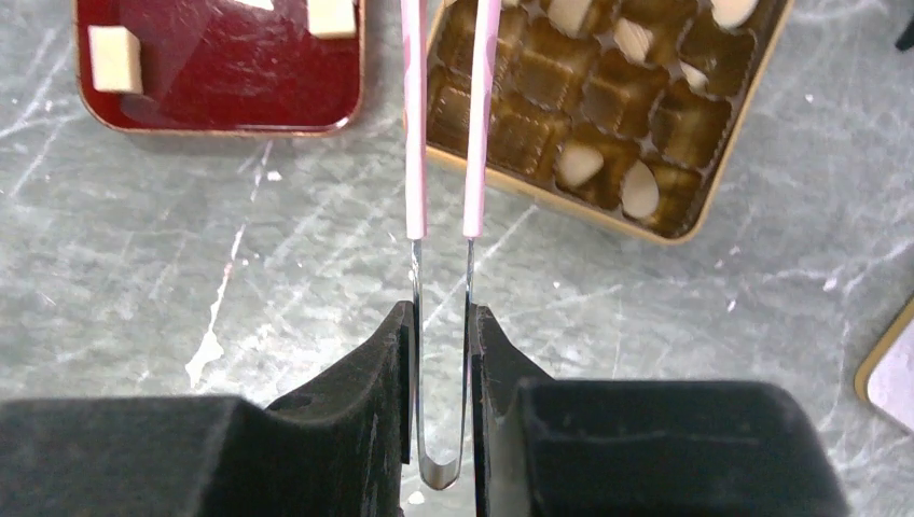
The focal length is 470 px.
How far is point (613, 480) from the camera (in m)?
0.030
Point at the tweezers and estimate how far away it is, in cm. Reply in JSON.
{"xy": [481, 91], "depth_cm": 13.7}
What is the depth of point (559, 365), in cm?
33.0
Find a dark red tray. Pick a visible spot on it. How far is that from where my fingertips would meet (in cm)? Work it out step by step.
Where the fingertips would meet: pixel (447, 315), depth ≈ 14.9 cm
Dark red tray: pixel (243, 75), depth ≈ 29.6 cm
Ahead = object depth − fingertip depth = 29.6 − 14.9 = 14.7 cm
Right of the fingertips ≈ -13.6 cm
Down from the fingertips ≈ -13.4 cm
Straight-line distance = √(ahead² + right² + down²) = √(14.7² + (-13.6)² + (-13.4)²) = 24.1 cm
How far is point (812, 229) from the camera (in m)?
0.332
